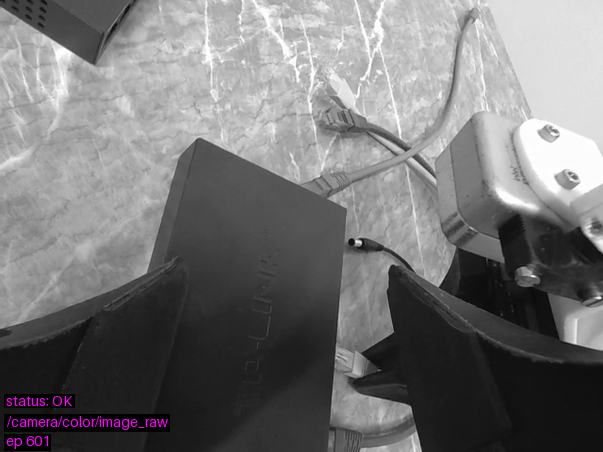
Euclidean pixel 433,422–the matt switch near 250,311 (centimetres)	9.4
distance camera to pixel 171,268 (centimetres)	13.6
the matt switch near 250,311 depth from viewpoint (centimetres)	17.0
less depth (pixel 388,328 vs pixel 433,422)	pixel 433,422
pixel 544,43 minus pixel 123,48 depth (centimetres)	38.9
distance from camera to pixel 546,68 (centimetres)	58.4
